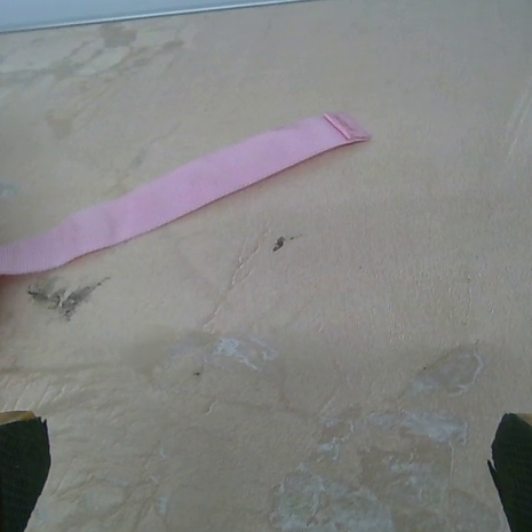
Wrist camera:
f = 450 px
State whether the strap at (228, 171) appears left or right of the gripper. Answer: Looks like left.
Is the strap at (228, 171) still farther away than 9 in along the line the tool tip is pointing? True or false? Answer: false
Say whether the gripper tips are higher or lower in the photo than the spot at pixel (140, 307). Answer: In the photo, the gripper tips appear lower than the spot at pixel (140, 307).
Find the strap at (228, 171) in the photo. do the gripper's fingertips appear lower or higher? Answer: In the photo, the gripper's fingertips appear lower than the strap at (228, 171).
